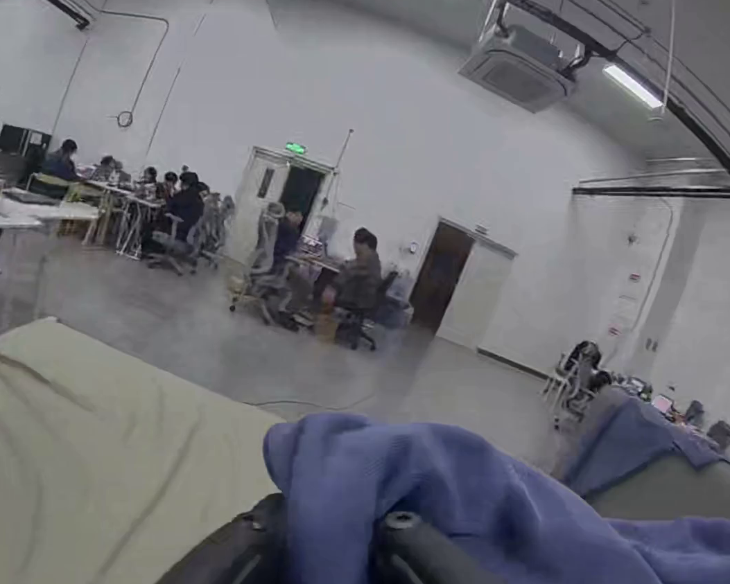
(1) I'd like the distance from the camera to the point at x=59, y=126. Give it in metres. Number only.
Solution: 6.08
(2) I'd like the distance from the camera to the point at x=573, y=339. Give it in metres. Number only.
Solution: 7.77
(3) I'd like the distance from the camera to the point at x=588, y=472. Give it in metres. Number only.
Solution: 1.10
(4) I'd like the distance from the camera to the point at x=141, y=171. Give it in metres. Number only.
Solution: 6.49
(5) I'd like the distance from the camera to the point at x=1, y=373. Give it in metres. Number only.
Solution: 0.72
(6) I'd like the distance from the camera to the point at x=416, y=134. Give it in metres. Number only.
Solution: 6.90
